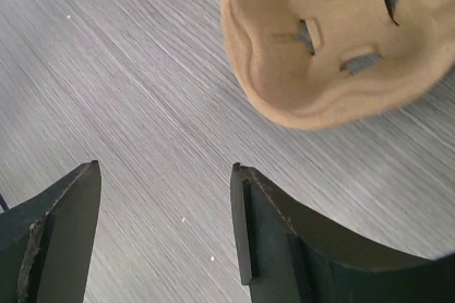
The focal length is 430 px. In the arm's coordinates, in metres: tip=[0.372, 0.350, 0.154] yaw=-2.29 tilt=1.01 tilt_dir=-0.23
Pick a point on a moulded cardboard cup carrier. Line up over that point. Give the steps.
Moulded cardboard cup carrier: at (369, 3)
Going straight down, the gripper lands at: (303, 148)
Error right in the picture ≈ 0.038 m
Error up in the picture ≈ 0.080 m
Picture right, in the arm's axes = (cos(yaw), sin(yaw)) = (cos(-2.29), sin(-2.29)) = (-0.659, -0.752)
Picture up, in the arm's axes = (-sin(yaw), cos(yaw)) = (0.752, -0.659)
Move = error right · picture right + error up · picture up = 0.038 · (-0.659, -0.752) + 0.080 · (0.752, -0.659) = (0.035, -0.081) m
New position = tip + move = (0.372, 0.350) + (0.035, -0.081) = (0.407, 0.269) m
Distance to move = √(0.035² + (-0.081)²) = 0.088 m
Lined up before moving (within 0.02 m)? 0.088 ≥ 0.02, so no
